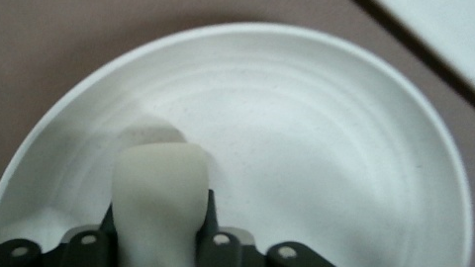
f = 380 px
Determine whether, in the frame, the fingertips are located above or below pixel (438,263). Above
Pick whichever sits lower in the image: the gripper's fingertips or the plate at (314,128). The gripper's fingertips
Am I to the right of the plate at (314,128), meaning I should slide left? No
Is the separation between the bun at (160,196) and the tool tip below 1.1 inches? No
